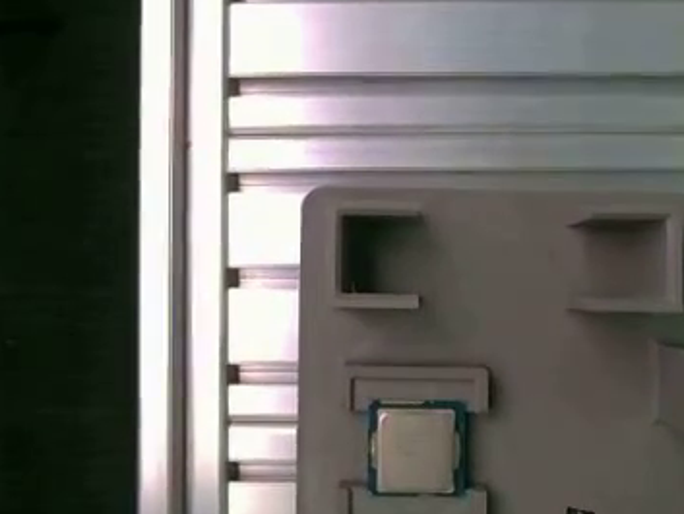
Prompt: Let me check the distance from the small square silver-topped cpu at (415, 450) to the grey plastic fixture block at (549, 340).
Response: Approximately 2.8 in.

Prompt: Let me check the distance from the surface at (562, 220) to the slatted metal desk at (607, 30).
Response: Approximately 3.3 in.

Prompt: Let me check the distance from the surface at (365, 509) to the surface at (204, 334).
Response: Approximately 3.8 in.

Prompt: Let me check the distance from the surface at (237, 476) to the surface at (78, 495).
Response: Approximately 39.0 in.

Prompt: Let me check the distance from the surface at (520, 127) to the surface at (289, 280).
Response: Approximately 4.6 in.

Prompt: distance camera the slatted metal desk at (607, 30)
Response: About 12.5 in from the camera.

